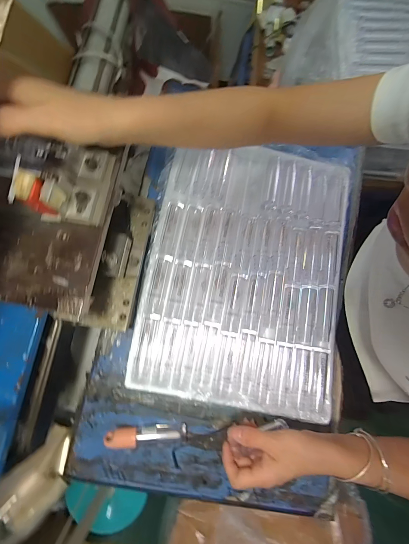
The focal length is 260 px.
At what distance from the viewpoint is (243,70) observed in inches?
31.22

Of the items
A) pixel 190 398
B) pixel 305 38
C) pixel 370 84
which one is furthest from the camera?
pixel 305 38

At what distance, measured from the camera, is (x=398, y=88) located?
232mm

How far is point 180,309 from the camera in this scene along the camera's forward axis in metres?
0.389

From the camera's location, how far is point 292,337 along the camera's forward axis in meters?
0.394

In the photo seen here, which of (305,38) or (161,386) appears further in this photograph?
(305,38)

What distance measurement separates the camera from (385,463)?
300 mm

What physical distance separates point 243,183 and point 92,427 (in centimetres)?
44.5

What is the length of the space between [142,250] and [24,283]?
16.0 cm

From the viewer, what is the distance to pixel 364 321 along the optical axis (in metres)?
0.386

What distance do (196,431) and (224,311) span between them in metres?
0.189

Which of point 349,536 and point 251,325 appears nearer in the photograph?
point 251,325

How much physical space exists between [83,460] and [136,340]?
0.189m

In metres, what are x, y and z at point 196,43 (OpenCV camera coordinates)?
(-0.022, -0.630, 0.724)

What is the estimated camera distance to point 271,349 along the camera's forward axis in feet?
1.285

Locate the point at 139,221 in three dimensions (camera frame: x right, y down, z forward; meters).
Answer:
(-0.097, -0.077, 0.395)

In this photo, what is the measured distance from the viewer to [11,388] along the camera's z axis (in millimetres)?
263

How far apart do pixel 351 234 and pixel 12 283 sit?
52.2 cm

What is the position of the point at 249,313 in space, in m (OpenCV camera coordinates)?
(0.068, 0.061, 0.391)

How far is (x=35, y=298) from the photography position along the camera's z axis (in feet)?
0.851

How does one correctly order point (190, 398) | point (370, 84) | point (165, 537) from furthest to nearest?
1. point (165, 537)
2. point (190, 398)
3. point (370, 84)

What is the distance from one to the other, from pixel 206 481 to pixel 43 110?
0.491m

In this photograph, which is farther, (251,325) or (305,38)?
(305,38)
